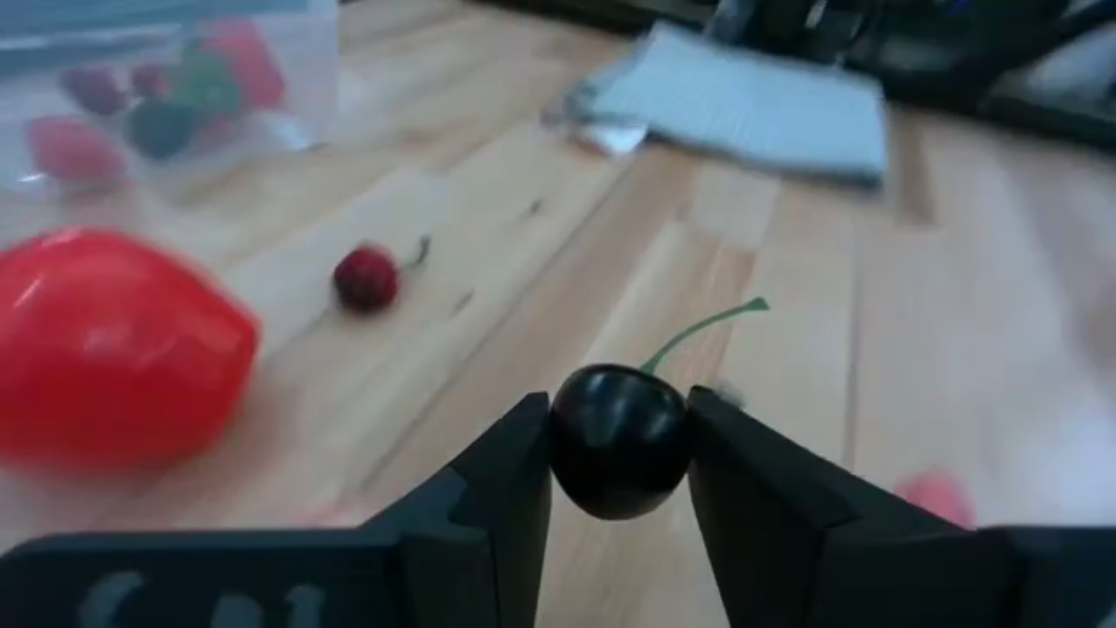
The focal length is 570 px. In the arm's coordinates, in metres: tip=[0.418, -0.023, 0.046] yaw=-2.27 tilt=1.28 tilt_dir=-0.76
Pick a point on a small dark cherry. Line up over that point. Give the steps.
Small dark cherry: pixel (614, 470)
Where the gripper would land: (616, 418)
Error right in the image ≈ -0.002 m
Error up in the image ≈ -0.018 m
Image right, in the arm's axes = (cos(yaw), sin(yaw)) = (cos(-2.27), sin(-2.27)) = (-0.644, -0.765)
Image up, in the arm's axes = (-sin(yaw), cos(yaw)) = (0.765, -0.644)
Move = error right × image right + error up × image up = -0.002 × (-0.644, -0.765) + (-0.018) × (0.765, -0.644) = (-0.012, 0.013) m
Goal = tip + move = (0.418, -0.023) + (-0.012, 0.013) = (0.406, -0.010) m
Distance to move = √((-0.012)² + 0.013²) = 0.018 m
Lined up already (within 0.02 m)? 0.018 < 0.02, so yes
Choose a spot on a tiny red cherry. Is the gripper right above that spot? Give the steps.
Tiny red cherry: pixel (365, 278)
Where the gripper would land: (616, 418)
Error right in the image ≈ -0.073 m
Error up in the image ≈ 0.086 m
Image right, in the arm's axes = (cos(yaw), sin(yaw)) = (cos(-2.27), sin(-2.27)) = (-0.644, -0.765)
Image up, in the arm's axes = (-sin(yaw), cos(yaw)) = (0.765, -0.644)
Move = error right × image right + error up × image up = -0.073 × (-0.644, -0.765) + 0.086 × (0.765, -0.644) = (0.113, 0.000) m
Goal = tip + move = (0.418, -0.023) + (0.113, 0.000) = (0.531, -0.023) m
Distance to move = √(0.113² + 0.000²) = 0.113 m
Lined up (within 0.02 m)? 0.113 ≥ 0.02, so no
